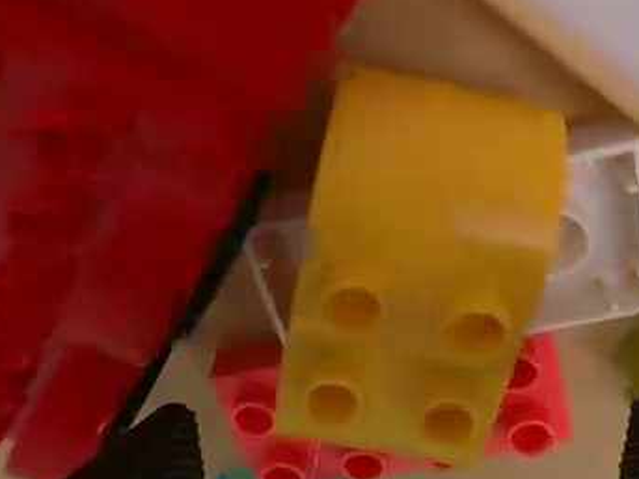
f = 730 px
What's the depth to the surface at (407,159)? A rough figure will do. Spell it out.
Nine centimetres
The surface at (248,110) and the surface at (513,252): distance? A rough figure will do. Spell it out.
Four centimetres
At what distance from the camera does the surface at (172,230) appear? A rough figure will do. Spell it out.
Nine centimetres
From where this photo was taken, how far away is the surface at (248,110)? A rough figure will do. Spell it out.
Nine centimetres
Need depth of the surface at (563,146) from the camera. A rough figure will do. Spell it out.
Nine centimetres
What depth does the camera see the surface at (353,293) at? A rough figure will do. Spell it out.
Ten centimetres
